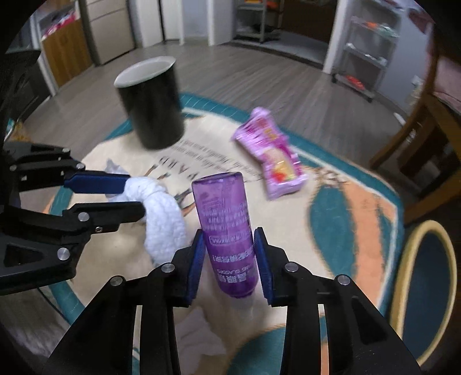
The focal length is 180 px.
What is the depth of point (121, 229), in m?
0.181
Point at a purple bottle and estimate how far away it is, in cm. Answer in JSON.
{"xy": [219, 197], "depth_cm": 10.2}
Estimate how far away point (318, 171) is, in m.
0.225
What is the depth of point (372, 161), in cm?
53.5
